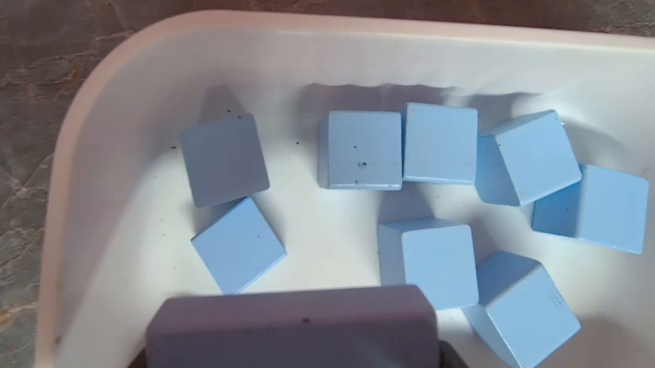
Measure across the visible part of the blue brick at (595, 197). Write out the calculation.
Physical size ≈ 2.9 cm
Edge pixels: (585, 241), (602, 168)
Apparent size = √((602 - 585)² + (241 - 168)²) = 75 px
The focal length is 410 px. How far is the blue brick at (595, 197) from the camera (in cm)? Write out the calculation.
Depth = focal length × physical size / apparent size = 410 × 2.9 / 75 = 15.9 cm
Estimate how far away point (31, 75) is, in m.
0.19
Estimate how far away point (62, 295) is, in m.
0.12
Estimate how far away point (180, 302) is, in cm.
8.6
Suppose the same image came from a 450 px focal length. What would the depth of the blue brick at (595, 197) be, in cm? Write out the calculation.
Depth = focal length × physical size / apparent size = 450 × 2.9 / 75 = 17.4 cm
